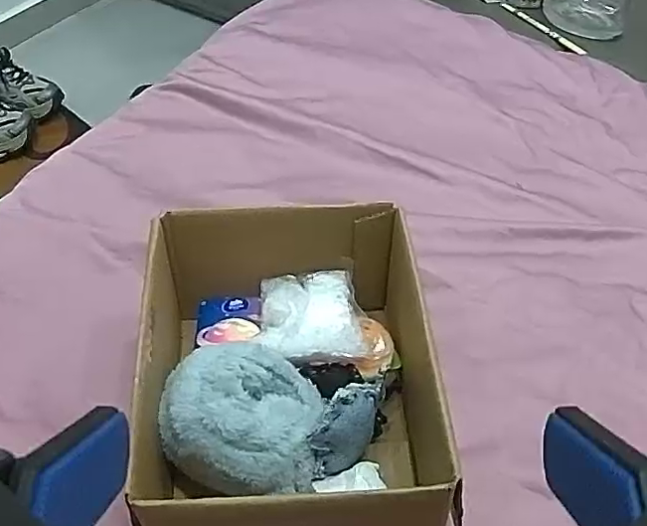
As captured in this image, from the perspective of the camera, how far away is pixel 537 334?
1.652 feet

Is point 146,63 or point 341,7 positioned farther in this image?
point 146,63

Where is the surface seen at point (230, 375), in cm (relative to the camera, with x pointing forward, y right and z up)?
(37.8, -4.8, -5.8)

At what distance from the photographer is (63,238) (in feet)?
1.787

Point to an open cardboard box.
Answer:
(287,521)

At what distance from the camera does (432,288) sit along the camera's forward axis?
53.2 centimetres

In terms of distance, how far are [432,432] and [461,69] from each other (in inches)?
19.00

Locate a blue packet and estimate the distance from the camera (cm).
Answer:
(231, 313), 48.2 cm

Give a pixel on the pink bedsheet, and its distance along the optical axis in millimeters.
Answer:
(596, 214), 607 millimeters

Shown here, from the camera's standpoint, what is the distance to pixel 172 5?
1783 millimetres

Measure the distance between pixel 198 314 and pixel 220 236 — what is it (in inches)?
2.37

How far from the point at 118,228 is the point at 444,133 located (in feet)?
1.010

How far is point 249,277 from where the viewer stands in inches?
19.15

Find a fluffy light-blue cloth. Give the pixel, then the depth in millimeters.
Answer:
(239, 419), 357 millimeters

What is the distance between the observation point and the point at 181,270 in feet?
1.568

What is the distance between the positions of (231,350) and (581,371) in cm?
24.5

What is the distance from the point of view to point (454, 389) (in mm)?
469

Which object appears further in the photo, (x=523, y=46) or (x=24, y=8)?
(x=24, y=8)

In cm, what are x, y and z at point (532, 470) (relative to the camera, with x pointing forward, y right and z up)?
(42.5, 12.6, -12.7)

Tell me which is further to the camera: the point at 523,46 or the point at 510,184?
the point at 523,46

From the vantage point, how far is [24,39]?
159.7 cm
